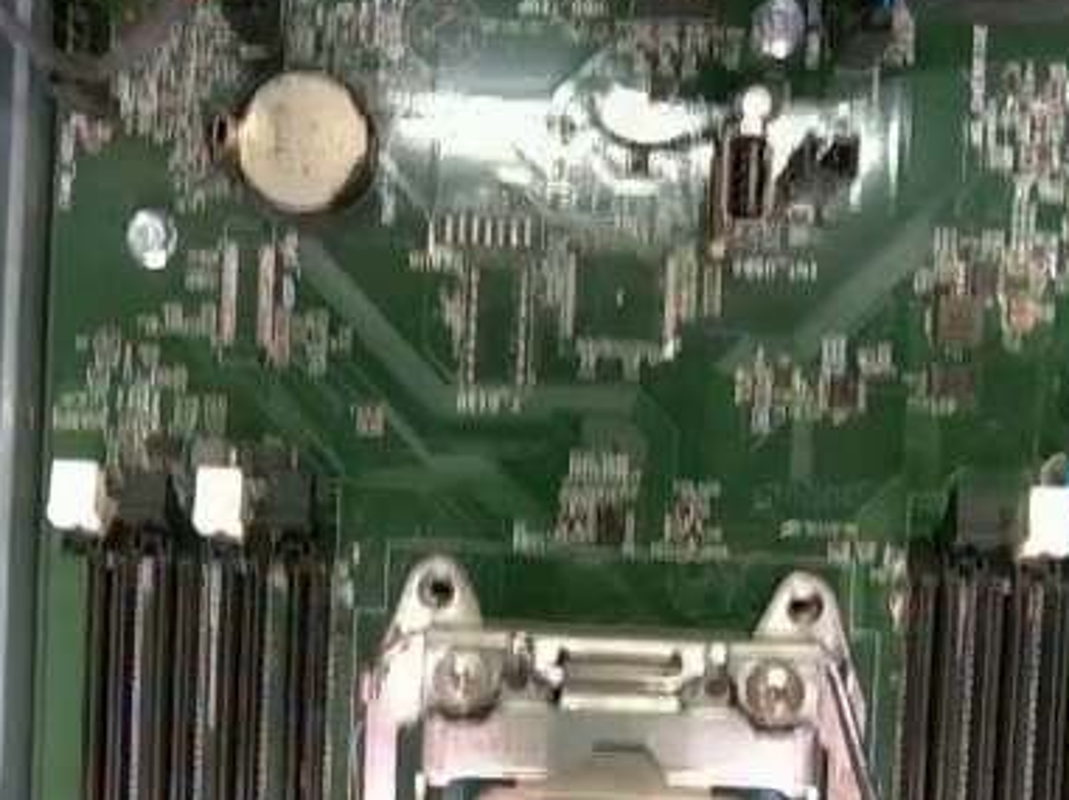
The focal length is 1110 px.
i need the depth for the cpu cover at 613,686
164 mm
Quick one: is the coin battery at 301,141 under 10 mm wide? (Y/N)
N
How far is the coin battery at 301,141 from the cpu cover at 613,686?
93 mm
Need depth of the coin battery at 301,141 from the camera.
164 mm
